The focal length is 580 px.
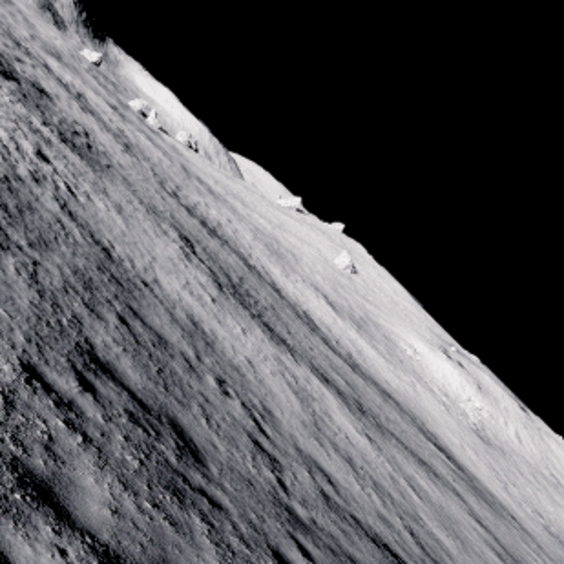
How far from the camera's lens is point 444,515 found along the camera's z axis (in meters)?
20.9

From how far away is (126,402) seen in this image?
8194mm

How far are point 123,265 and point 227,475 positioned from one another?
8297 millimetres

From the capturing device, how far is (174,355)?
487 inches

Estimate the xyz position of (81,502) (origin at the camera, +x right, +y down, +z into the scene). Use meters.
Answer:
(-1.88, 2.05, 5.02)

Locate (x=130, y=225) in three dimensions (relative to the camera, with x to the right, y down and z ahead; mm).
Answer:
(-5496, -1943, 21060)

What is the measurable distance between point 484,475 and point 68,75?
175 feet

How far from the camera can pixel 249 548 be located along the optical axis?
699 centimetres

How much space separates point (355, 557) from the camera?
10.1 meters

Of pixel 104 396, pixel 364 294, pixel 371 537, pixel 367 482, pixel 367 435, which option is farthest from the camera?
pixel 364 294

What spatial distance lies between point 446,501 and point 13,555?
22970mm

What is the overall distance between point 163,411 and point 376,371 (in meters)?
41.0

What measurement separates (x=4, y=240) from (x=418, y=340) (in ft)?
214

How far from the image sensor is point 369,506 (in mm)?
14240

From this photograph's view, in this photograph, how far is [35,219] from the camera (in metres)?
12.9

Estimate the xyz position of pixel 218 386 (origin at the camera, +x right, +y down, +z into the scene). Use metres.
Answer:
(-1.47, 2.37, 12.94)

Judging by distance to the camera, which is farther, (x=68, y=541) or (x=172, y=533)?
(x=172, y=533)

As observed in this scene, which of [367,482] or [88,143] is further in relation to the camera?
[88,143]

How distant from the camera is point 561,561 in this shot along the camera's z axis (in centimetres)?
3911

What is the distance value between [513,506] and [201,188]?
42.7 m

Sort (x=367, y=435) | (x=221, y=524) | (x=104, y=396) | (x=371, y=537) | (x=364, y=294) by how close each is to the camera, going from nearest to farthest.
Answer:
1. (x=221, y=524)
2. (x=104, y=396)
3. (x=371, y=537)
4. (x=367, y=435)
5. (x=364, y=294)

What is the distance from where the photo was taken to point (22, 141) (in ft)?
62.0

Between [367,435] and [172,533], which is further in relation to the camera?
[367,435]
